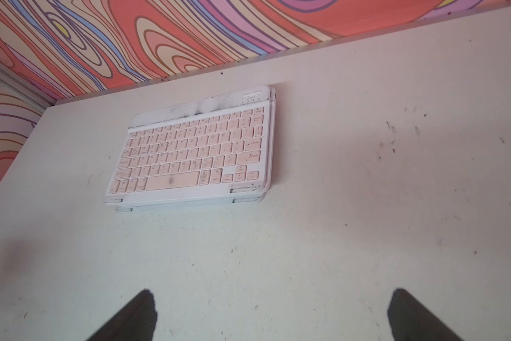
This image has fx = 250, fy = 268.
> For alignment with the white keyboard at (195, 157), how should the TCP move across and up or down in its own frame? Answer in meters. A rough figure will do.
left 0.11 and down 0.06
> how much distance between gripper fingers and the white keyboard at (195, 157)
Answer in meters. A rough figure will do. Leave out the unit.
0.27
